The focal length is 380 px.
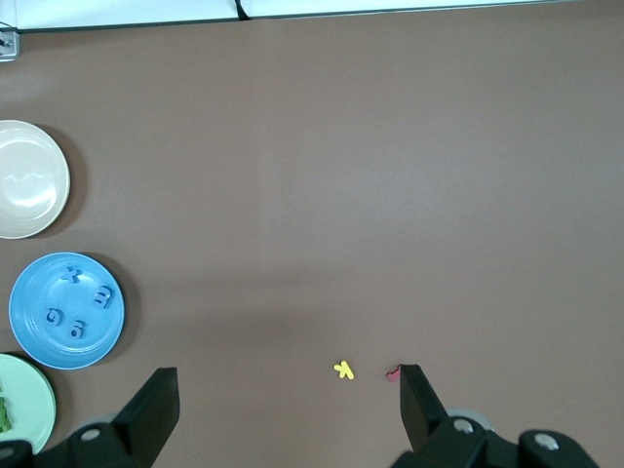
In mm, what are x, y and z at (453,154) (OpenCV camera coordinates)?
(228, -132, 614)

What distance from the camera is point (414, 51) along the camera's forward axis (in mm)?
613

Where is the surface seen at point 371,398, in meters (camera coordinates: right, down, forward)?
(0.097, 0.273, 0.631)

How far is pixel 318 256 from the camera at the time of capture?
630 mm

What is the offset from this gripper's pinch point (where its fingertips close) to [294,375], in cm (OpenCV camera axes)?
(-2.2, 17.7, 47.3)

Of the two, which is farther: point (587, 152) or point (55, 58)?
point (55, 58)

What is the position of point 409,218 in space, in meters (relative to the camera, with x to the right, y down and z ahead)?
(0.156, -0.027, 0.621)

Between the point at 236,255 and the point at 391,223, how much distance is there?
0.866 ft

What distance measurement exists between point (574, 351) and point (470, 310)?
182 millimetres

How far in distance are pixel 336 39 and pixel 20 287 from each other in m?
0.674

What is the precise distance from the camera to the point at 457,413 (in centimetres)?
62.5

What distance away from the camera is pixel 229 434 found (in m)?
0.644

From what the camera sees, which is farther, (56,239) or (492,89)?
(56,239)

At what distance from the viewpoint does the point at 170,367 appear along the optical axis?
2.120 feet

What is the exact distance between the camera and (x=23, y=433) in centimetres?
64.8

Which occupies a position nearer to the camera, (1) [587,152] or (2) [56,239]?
(1) [587,152]

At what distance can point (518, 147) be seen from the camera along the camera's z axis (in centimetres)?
60.9

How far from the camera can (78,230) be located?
0.648 metres

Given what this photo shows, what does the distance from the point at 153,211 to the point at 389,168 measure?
1.326ft

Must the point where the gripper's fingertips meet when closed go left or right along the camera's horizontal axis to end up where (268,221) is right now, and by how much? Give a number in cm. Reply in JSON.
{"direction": "left", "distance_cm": 6.6}

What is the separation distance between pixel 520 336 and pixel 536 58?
454 millimetres

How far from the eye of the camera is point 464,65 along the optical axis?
2.001 ft

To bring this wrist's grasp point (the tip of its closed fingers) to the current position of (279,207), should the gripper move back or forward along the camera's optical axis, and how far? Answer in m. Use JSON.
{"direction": "forward", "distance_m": 0.467}

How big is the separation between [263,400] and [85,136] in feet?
1.796

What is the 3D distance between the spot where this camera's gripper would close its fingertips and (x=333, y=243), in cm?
46.9
